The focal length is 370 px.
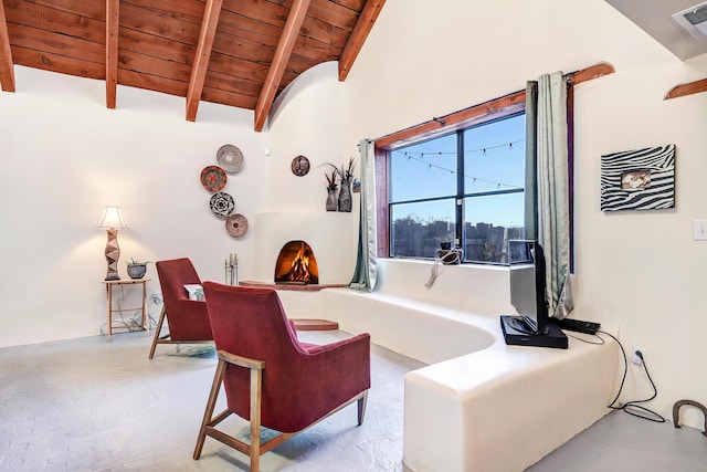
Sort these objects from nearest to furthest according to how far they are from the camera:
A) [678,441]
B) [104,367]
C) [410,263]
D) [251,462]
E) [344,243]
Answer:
[251,462]
[678,441]
[104,367]
[410,263]
[344,243]

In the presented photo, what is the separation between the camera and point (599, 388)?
232 centimetres

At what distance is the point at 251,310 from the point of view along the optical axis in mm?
1742

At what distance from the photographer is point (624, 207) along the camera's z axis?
2.48m

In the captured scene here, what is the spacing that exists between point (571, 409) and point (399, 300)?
204 centimetres

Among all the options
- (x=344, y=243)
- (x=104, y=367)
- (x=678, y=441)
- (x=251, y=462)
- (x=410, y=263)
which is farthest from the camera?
(x=344, y=243)

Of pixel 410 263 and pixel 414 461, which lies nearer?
pixel 414 461

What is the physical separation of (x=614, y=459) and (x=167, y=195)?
16.8ft

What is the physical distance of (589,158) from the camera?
8.82 ft

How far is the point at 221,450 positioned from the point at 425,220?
312 centimetres

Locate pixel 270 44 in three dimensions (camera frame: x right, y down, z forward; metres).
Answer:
(-1.11, -2.55, 4.91)

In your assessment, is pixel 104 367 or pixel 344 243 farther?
pixel 344 243

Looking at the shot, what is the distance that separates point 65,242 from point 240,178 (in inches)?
88.1

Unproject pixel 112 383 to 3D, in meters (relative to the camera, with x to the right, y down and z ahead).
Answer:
(-1.91, 1.16, 2.91)

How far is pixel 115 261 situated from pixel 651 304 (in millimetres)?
5117

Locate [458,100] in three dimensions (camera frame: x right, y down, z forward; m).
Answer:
(1.05, -1.36, 3.67)

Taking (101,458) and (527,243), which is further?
(527,243)

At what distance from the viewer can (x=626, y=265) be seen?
8.20 feet

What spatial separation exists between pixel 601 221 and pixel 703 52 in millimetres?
1113

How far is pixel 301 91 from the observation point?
17.5ft

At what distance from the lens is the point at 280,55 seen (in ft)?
15.1

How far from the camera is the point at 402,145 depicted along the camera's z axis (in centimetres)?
456

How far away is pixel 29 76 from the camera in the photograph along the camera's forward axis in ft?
13.4
